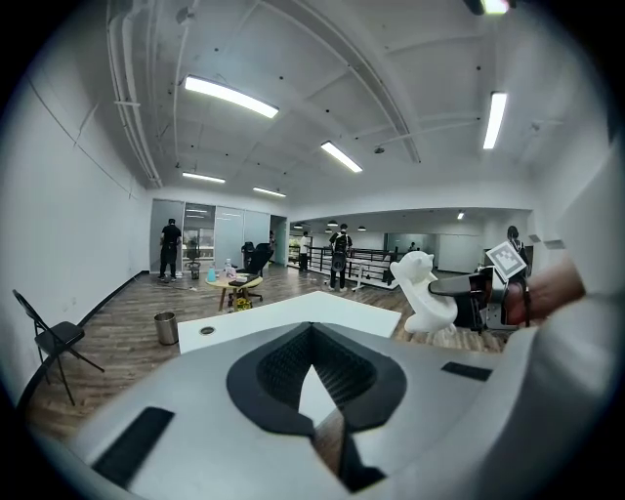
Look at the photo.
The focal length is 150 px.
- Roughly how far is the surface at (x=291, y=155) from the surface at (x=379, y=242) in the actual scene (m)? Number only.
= 4.412
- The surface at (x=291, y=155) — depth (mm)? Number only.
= 4055
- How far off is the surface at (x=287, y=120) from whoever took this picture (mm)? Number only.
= 2578
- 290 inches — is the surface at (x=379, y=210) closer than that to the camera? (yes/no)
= Yes.
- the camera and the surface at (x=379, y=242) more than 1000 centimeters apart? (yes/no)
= No.
